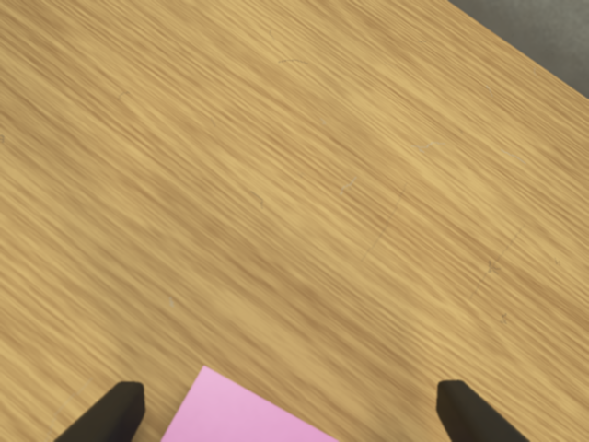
Q: right of the claw: pixel (374, 105)?
A: Yes
Q: Is the gripper lined up with pixel (53, 284) to within 2 inches?
A: No
Q: Left or right of the gripper: pixel (577, 194)?
A: Right
